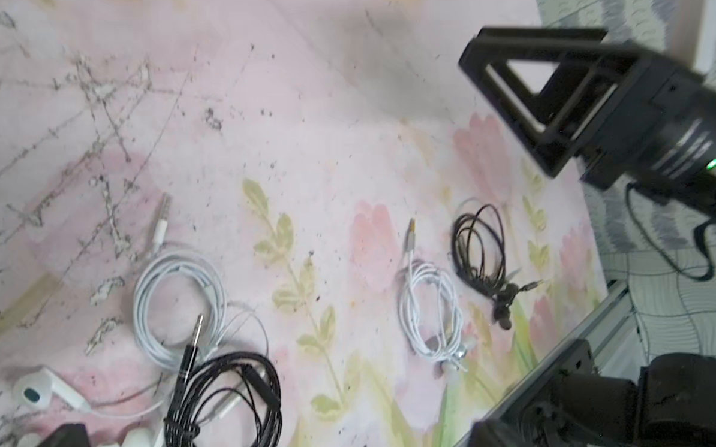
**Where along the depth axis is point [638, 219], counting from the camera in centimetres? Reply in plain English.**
In camera coordinates, point [638, 219] has a depth of 69.8 centimetres.

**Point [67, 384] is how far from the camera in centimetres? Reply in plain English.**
Relative to the camera, point [67, 384] sits at a depth of 16.3 centimetres.

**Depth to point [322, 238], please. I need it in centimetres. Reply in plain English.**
From the viewpoint of this photo, point [322, 238] is 28.5 centimetres away.

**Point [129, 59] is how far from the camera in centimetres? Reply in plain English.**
Along the camera's viewing axis, point [129, 59] is 20.1 centimetres out.

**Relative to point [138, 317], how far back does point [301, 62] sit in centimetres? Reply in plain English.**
The additional distance from the camera to point [301, 62], beyond point [138, 317], is 11.0 centimetres.

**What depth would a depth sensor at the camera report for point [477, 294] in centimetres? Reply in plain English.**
Measured from the camera, point [477, 294] is 41.7 centimetres away.

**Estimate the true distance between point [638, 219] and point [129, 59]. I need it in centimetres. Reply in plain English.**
The actual distance between point [638, 219] and point [129, 59] is close to 73.2 centimetres.

